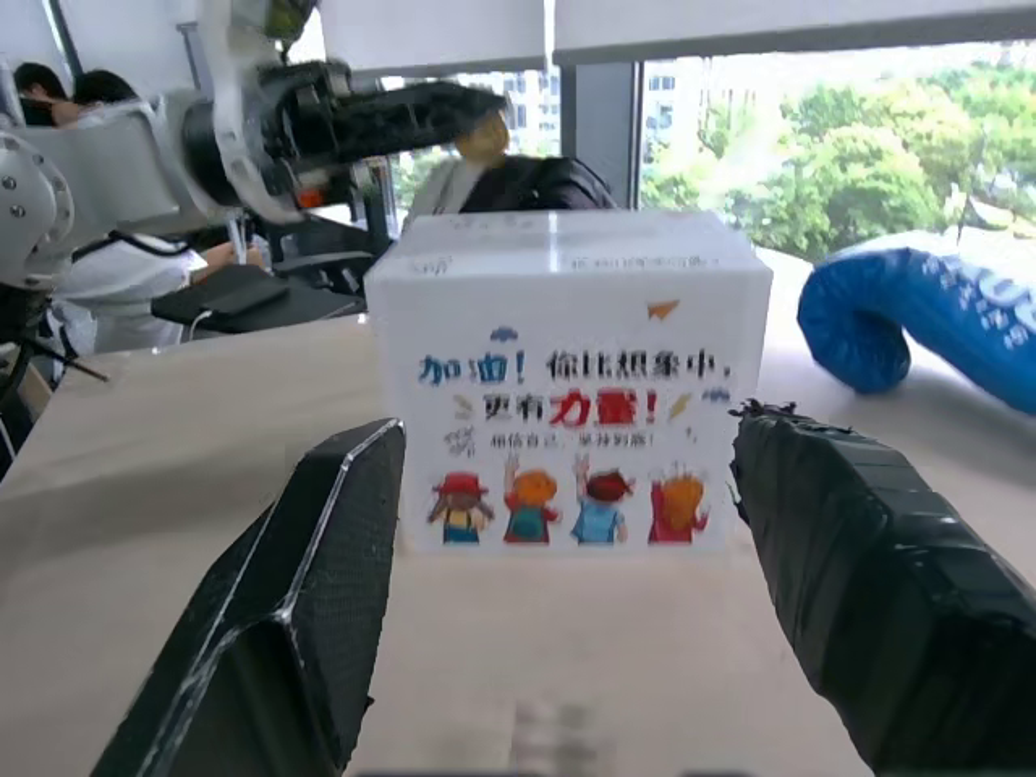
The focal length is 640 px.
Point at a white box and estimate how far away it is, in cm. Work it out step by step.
Pixel: (570, 355)
Endpoints: (386, 386), (756, 379)
Apparent size = √((756 - 386)² + (386 - 379)²) = 370 px
Physical size ≈ 15.5 cm
Depth = focal length · physical size / apparent size = 640 · 15.5 / 370 = 26.8 cm
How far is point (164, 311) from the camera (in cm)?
92.5
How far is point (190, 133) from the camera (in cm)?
30.4
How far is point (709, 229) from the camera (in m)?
0.291
